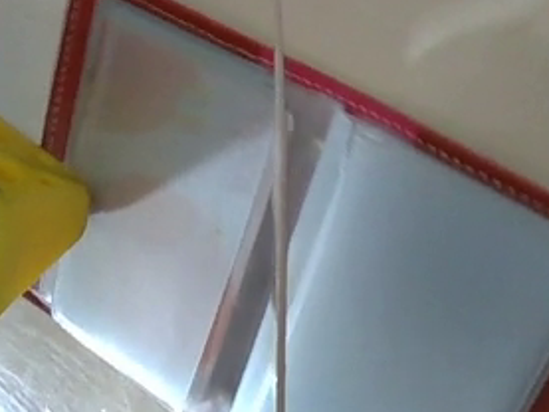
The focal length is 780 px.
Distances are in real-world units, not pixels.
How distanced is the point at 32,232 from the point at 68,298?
0.146 feet

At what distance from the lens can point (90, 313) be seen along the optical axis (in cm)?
21.9

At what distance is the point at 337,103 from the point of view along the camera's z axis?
0.546ft

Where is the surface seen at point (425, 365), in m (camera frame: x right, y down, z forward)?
(0.031, 0.033, 0.162)

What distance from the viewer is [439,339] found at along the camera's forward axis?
159mm

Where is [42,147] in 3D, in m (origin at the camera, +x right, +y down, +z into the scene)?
(-0.065, -0.016, 0.218)

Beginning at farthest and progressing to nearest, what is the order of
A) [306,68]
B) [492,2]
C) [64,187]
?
[64,187] > [306,68] > [492,2]

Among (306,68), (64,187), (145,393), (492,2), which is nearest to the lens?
(492,2)

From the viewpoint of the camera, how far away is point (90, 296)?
0.217 metres

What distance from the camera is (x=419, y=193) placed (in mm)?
156

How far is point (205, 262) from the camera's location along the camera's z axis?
0.189 metres

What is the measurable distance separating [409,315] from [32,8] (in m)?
0.136

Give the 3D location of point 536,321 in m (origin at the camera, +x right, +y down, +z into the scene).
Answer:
(0.050, 0.022, 0.148)

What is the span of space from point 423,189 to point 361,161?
14mm

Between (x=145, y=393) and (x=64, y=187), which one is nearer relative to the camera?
(x=64, y=187)

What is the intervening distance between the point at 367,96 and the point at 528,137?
0.035 metres

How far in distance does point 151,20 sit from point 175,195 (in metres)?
0.042

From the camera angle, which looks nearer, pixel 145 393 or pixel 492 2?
pixel 492 2

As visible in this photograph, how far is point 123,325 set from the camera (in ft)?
0.692

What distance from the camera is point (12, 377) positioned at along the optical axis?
262mm

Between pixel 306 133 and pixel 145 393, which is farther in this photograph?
pixel 145 393

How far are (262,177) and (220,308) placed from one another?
1.42 inches

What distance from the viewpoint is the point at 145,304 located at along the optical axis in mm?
203
